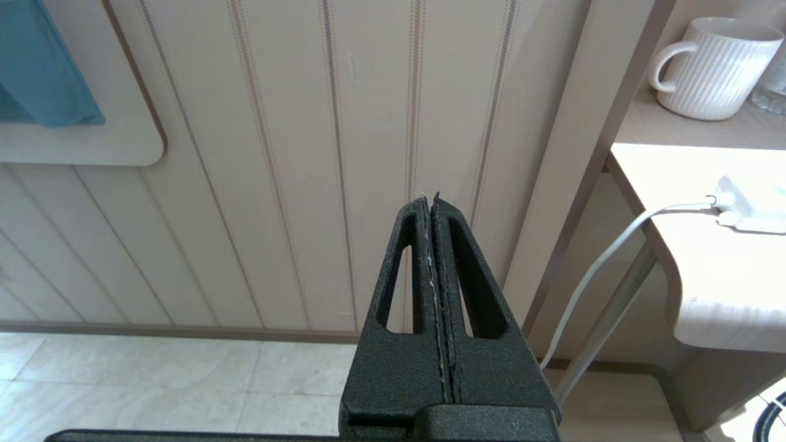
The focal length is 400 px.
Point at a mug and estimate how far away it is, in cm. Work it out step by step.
Position in the image: (713, 65)
Edge pixels: (680, 41), (752, 89)
Apparent size = √((752 − 680)² + (89 − 41)²) = 87 px
Actual size ≈ 9.8 cm
Depth = focal length × actual size ÷ apparent size = 400 × 9.8 ÷ 87 = 45.1 cm
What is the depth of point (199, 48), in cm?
52.5
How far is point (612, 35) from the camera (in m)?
0.39
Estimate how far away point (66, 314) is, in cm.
91.6
